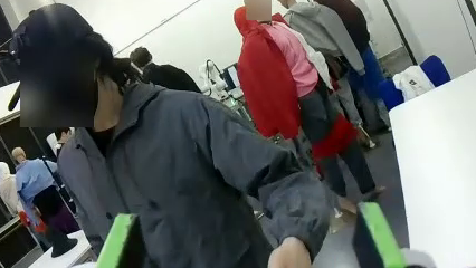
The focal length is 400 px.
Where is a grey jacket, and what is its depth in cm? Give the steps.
Pixel: (312, 19)
Edges: (295, 3), (364, 68)
Span in the image = sqrt((364 - 295)^2 + (68 - 3)^2) = 95 px
Actual span: about 74.3 cm
Distance = focal length * actual span / span in the image = 400 * 74.3 / 95 = 312.8 cm
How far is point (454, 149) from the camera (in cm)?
105.2
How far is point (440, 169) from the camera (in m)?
1.00
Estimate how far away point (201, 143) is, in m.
0.76
